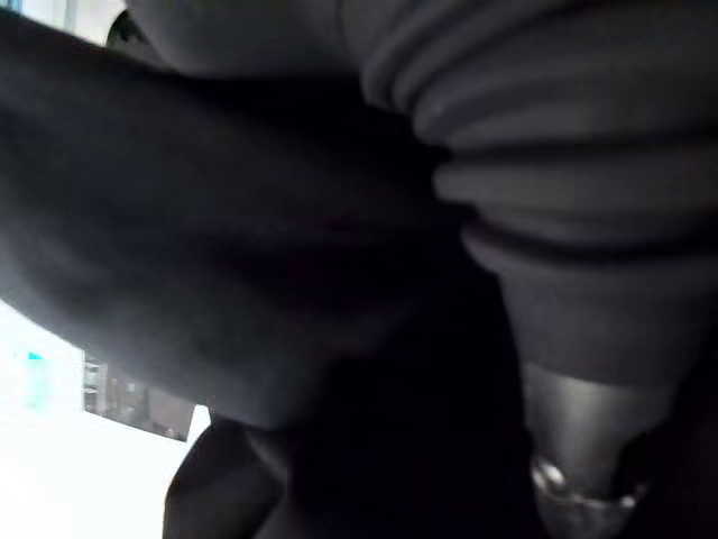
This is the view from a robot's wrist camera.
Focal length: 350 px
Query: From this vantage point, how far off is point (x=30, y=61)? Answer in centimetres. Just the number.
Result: 7.9
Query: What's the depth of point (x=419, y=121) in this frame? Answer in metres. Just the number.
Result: 0.068
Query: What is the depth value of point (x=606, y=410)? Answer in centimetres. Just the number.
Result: 7.0
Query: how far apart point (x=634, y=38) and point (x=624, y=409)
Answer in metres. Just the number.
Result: 0.063
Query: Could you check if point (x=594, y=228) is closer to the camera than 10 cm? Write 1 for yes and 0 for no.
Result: 1
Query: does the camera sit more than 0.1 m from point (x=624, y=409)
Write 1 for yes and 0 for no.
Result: 0
